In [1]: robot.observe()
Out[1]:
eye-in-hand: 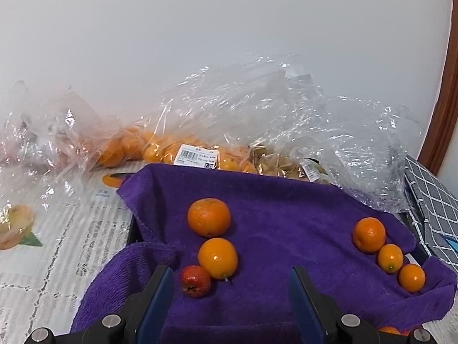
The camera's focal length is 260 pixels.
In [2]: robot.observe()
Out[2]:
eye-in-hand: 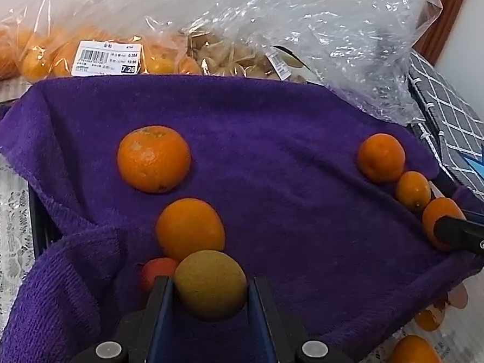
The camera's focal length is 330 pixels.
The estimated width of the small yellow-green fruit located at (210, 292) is 2.5 cm.
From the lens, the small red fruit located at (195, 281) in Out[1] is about 17.4 cm away.
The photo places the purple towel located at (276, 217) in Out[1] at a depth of 30.4 cm.
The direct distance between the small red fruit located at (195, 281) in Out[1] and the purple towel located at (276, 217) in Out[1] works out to 15.8 cm.
